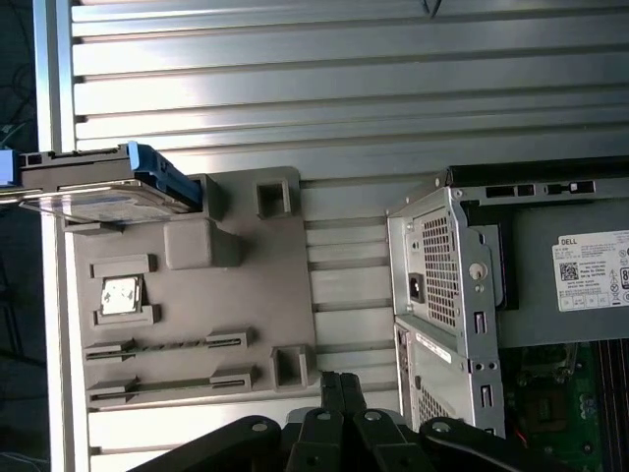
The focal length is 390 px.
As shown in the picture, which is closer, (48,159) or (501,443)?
(501,443)

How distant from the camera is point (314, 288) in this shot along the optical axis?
374 millimetres

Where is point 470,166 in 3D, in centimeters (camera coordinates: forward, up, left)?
(20.7, 4.0, -8.3)

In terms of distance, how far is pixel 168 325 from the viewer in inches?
14.32

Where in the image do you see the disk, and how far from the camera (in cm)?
(99, 197), 24.2 cm

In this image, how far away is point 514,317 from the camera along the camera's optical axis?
21.7 centimetres

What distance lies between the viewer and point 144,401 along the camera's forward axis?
0.358 metres

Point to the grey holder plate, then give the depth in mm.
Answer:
(237, 296), 367 mm

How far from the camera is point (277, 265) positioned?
36.9cm

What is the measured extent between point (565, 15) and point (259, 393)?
0.486m

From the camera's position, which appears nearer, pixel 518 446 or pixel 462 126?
pixel 518 446

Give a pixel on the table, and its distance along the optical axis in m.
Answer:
(344, 88), 0.384 m

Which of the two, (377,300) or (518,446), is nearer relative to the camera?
(518,446)

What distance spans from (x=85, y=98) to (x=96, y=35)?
0.065m

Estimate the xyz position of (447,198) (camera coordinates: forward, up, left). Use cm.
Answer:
(21.3, 2.4, -7.3)

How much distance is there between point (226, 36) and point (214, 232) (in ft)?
0.805

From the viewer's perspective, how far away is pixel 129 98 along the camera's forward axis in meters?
0.380

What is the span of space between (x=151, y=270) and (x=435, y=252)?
25.2 cm

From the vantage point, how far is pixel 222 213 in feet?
1.212

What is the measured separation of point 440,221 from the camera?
0.268 metres
